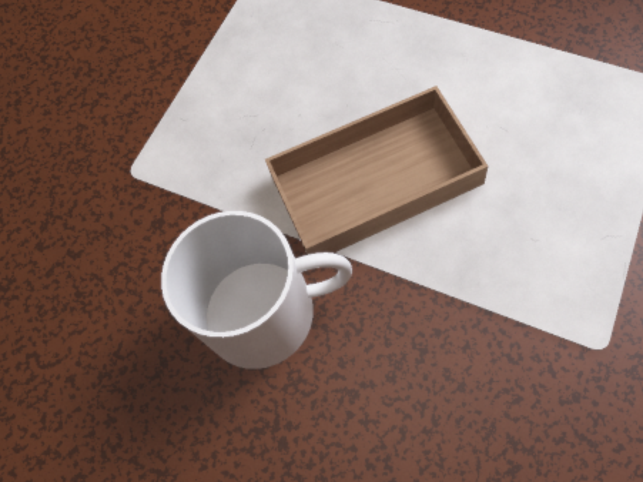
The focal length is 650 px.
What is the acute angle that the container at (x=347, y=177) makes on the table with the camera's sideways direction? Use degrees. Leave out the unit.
24
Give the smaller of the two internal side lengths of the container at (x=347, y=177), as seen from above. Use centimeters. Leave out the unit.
8.3
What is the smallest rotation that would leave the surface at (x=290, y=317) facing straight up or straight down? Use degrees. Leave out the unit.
90
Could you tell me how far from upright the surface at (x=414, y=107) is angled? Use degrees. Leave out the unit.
1
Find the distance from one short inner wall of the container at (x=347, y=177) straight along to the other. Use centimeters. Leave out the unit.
15.5
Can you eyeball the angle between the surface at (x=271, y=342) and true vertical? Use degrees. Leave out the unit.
0
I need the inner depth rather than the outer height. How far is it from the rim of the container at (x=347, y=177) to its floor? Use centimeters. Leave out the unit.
2.9
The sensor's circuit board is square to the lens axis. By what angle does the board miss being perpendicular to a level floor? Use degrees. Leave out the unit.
67
